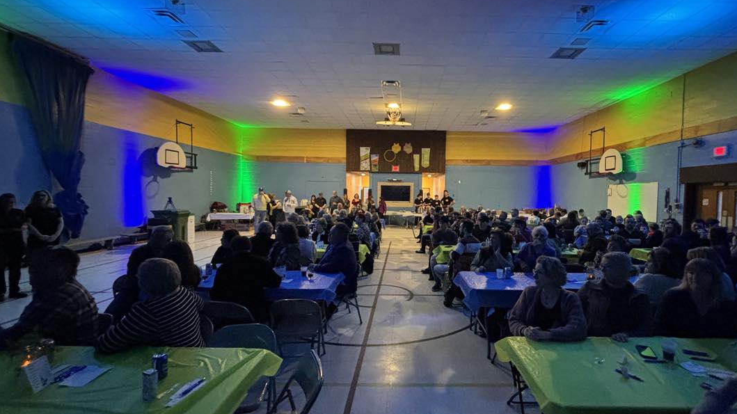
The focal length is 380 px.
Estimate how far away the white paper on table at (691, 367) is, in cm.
200.6
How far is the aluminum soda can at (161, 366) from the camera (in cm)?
184.7
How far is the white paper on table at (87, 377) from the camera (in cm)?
183.2
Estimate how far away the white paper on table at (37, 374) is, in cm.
173.0
